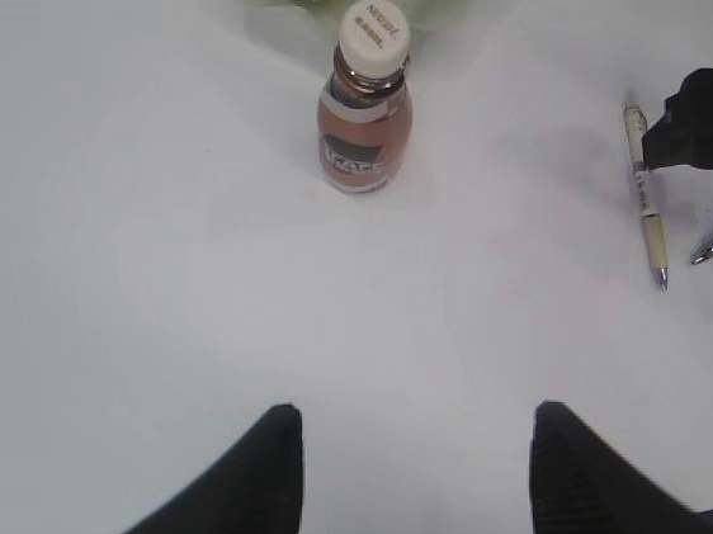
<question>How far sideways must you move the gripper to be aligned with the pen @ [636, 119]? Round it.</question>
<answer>right by 17 centimetres</answer>
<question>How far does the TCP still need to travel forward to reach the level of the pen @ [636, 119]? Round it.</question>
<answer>about 38 centimetres</answer>
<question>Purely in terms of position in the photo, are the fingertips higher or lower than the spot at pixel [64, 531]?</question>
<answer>higher</answer>
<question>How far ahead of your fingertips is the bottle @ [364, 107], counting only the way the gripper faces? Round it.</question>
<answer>about 23 centimetres</answer>
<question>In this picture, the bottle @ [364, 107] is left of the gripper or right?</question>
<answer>left</answer>
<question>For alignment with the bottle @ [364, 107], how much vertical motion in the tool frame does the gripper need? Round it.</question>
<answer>up by 4 centimetres</answer>
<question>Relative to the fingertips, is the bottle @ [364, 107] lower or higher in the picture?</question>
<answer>higher</answer>
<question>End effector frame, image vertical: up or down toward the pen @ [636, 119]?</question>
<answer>up</answer>
